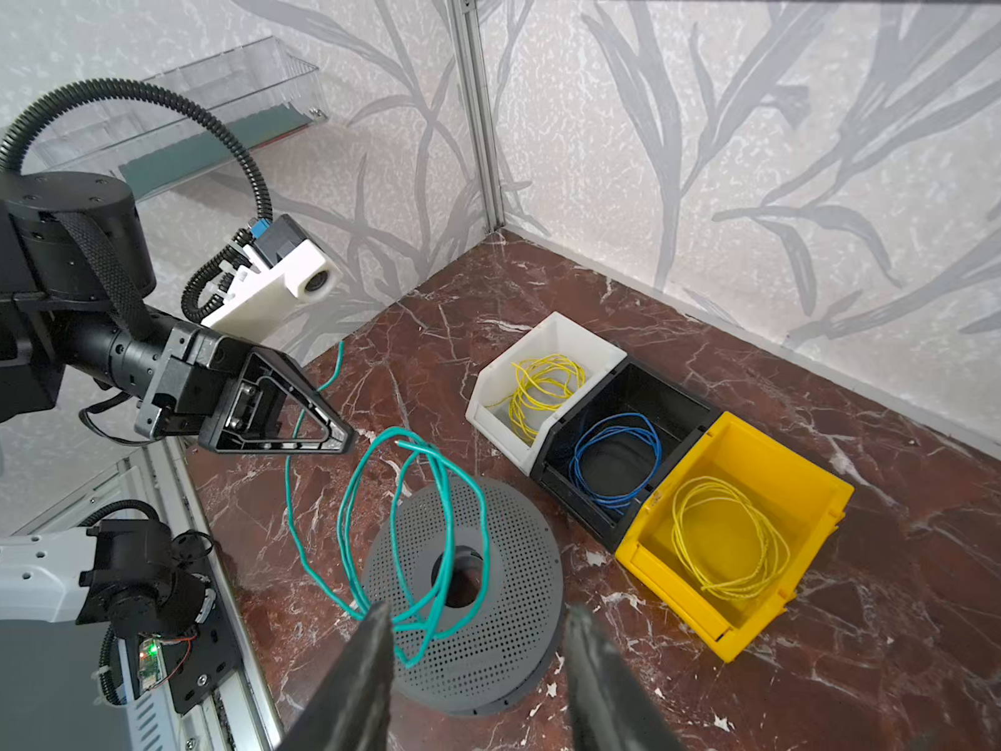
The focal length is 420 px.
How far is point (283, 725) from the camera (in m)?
0.421
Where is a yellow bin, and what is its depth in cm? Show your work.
Position in the image: (796, 491)
Edge pixels: (676, 612), (788, 449)
Apparent size = sqrt((788 - 676)^2 + (612 - 449)^2) = 198 px
Real size ≈ 18.4 cm
Depth = focal length * real size / apparent size = 420 * 18.4 / 198 = 39.0 cm
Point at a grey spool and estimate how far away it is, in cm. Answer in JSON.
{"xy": [483, 668], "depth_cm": 36.0}
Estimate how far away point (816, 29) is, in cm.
40.4
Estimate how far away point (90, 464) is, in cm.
66.2
